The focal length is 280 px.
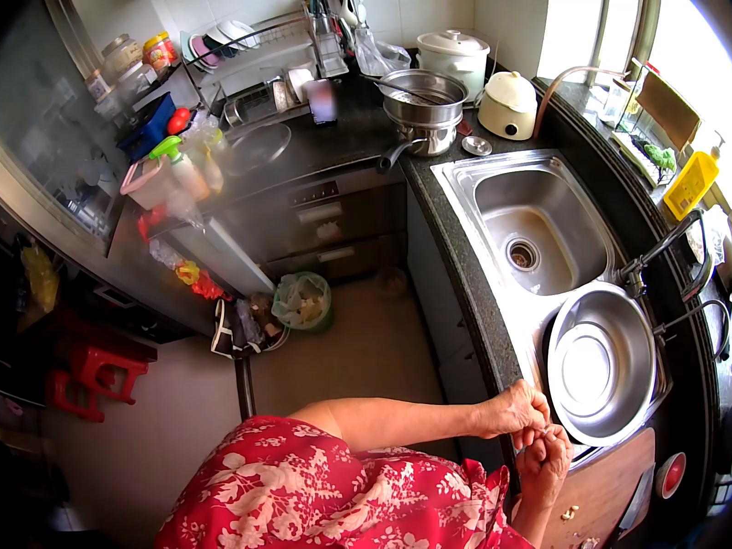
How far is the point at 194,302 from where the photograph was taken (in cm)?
102.7

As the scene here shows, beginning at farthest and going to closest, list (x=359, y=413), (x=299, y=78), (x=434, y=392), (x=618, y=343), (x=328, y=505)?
(x=434, y=392) > (x=299, y=78) > (x=618, y=343) > (x=359, y=413) > (x=328, y=505)

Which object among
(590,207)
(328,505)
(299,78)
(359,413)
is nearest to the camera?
(328,505)

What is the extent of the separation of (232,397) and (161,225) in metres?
0.941

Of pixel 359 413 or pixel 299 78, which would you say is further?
pixel 299 78

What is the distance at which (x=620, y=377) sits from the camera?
0.440 m

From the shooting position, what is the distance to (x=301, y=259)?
1194 mm

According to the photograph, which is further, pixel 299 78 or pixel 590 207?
pixel 299 78

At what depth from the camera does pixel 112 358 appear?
1.283 metres

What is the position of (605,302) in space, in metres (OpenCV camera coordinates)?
(0.597, 0.067, 0.506)

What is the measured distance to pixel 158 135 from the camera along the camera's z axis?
605 mm

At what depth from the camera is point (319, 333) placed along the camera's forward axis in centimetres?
130.4

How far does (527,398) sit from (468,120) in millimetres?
805

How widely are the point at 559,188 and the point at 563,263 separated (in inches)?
8.72

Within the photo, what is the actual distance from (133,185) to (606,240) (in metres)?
1.342

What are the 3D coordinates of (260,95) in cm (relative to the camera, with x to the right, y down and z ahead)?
(-41.2, -71.0, 88.8)

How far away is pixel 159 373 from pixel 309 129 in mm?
1612

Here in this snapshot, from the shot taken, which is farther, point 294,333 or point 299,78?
point 294,333

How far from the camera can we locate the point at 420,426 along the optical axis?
0.940 ft

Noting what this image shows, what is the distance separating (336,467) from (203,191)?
0.813 meters

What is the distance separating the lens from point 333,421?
29.1 centimetres

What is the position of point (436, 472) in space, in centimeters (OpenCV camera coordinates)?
(6.3, 17.2, 19.5)

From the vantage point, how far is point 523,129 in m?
0.654
